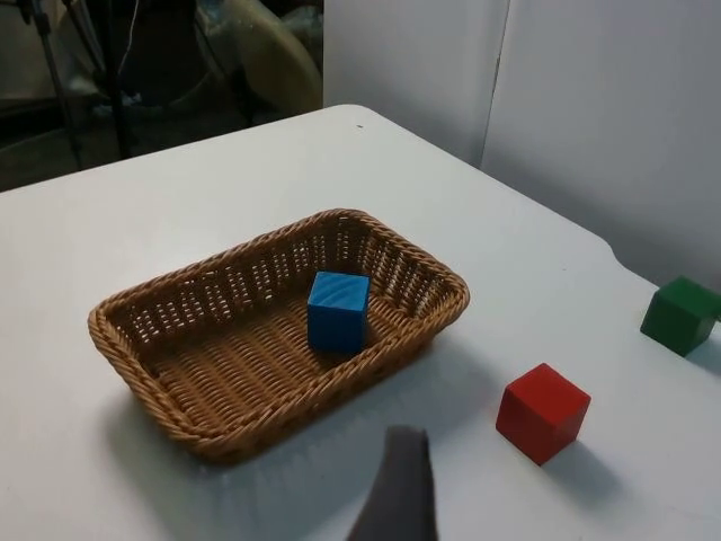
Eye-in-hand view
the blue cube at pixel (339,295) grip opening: 5 centimetres
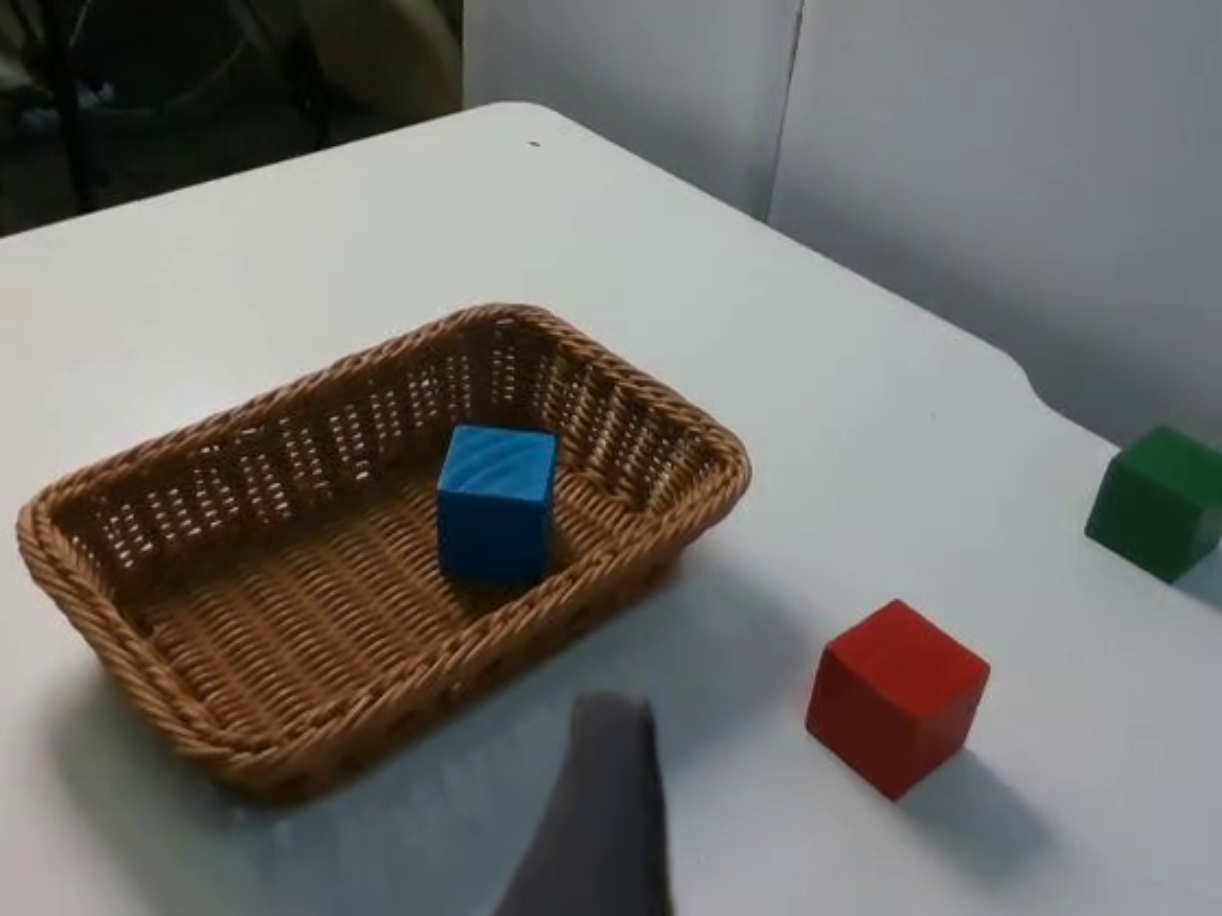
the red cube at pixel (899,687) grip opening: 7 centimetres
